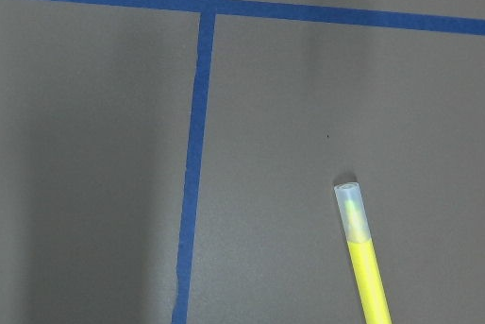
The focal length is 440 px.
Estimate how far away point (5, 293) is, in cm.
30.5
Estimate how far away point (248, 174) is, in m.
0.29
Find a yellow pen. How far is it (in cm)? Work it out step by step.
Position in the image: (353, 215)
Edges: (352, 262), (375, 256)
Span in pixels = sqrt((375 - 352)^2 + (262 - 256)^2) = 24 px
Physical span: about 1.5 cm
Depth = focal length * physical span / span in pixels = 440 * 1.5 / 24 = 27.5 cm
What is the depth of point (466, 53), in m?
0.28
